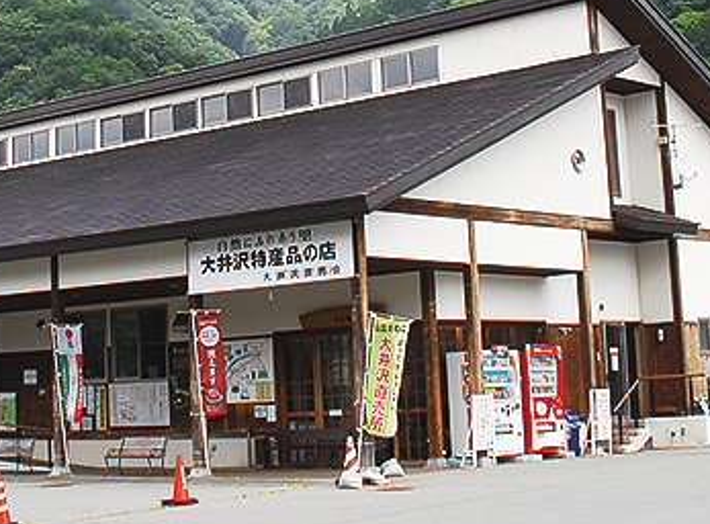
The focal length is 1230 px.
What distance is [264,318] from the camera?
2145cm

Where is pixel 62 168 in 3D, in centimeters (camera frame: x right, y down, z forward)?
(-671, -213, 2803)

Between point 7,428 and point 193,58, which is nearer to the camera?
point 7,428

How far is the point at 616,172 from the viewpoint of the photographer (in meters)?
24.1

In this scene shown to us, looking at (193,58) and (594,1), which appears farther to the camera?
(193,58)

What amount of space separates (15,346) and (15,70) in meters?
43.3

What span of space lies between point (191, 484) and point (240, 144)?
7884mm

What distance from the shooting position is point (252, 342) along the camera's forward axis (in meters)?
21.6

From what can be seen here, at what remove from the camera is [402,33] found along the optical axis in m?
24.2

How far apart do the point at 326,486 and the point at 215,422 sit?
19.8 feet

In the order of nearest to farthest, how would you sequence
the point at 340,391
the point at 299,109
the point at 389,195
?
the point at 389,195, the point at 340,391, the point at 299,109

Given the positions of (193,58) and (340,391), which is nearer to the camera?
(340,391)

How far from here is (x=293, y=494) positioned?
52.0 feet

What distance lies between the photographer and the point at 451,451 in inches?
762

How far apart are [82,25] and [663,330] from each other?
52891mm

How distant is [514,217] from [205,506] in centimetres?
733

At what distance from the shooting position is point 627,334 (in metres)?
24.3

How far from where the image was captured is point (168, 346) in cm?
2370

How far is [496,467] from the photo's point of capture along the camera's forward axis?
18.5m

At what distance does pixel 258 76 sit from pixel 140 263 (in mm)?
8216

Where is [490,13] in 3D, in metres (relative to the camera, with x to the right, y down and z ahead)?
(2.56, -4.71, 23.21)

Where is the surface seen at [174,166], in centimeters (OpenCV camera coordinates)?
(-344, -181, 2340)

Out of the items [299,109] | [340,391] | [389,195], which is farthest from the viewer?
[299,109]
